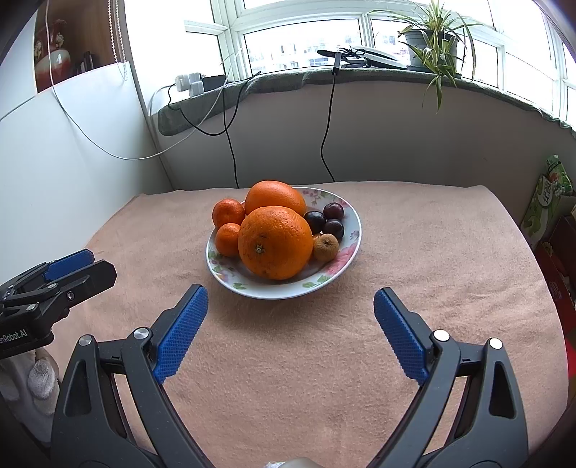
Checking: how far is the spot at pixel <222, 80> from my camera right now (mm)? 483 mm
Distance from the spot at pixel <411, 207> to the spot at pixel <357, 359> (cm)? 22.9 cm
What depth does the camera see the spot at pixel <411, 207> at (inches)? 11.4 in
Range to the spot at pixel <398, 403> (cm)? 11.3 cm
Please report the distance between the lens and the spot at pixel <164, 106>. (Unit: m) 0.478 m
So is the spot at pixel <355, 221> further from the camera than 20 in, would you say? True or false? false
